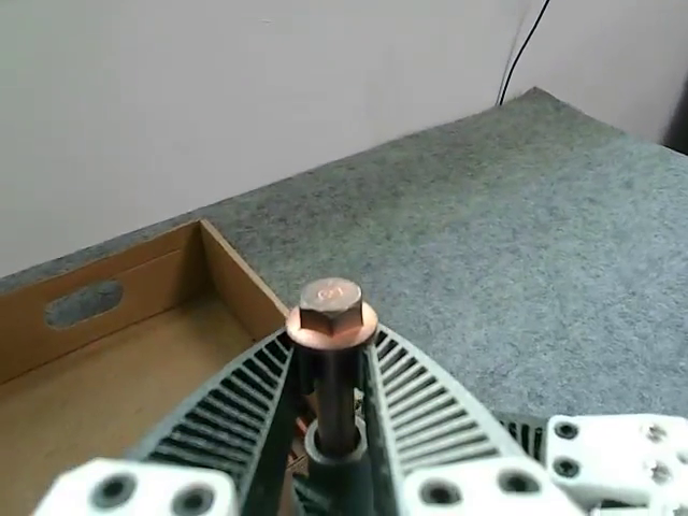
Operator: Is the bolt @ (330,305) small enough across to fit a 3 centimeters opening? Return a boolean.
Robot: True
